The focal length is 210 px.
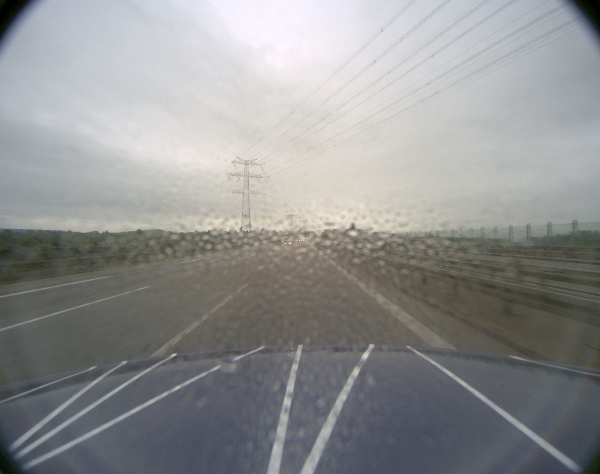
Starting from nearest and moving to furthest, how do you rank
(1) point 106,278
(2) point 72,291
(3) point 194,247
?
(2) point 72,291 → (1) point 106,278 → (3) point 194,247

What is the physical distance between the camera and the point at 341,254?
2123 cm

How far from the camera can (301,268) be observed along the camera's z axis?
11.8 metres

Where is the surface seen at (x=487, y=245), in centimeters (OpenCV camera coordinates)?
(2572, 90, 2905)

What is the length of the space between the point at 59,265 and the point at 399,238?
5933 centimetres

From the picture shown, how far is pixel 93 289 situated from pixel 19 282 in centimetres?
571

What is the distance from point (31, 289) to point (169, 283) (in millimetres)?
5117

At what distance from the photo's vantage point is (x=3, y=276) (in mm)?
10803

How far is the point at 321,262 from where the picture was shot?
16.0 m

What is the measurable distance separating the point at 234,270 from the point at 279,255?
30.7 feet

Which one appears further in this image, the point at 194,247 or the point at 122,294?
the point at 194,247

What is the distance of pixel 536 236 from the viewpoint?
2274 centimetres

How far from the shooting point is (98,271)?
1351 centimetres

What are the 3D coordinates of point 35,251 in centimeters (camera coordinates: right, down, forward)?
(-1528, 70, 1210)

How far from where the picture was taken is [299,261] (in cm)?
1606

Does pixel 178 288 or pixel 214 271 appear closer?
pixel 178 288

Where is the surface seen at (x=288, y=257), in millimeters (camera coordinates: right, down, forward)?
(-1201, 1695, 19251)

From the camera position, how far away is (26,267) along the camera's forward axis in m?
10.9

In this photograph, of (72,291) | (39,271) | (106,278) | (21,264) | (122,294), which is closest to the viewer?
(122,294)

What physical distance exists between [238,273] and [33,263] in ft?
35.3

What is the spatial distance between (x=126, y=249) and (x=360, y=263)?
19.6 m

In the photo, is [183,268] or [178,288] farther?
[183,268]

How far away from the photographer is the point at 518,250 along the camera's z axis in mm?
24704
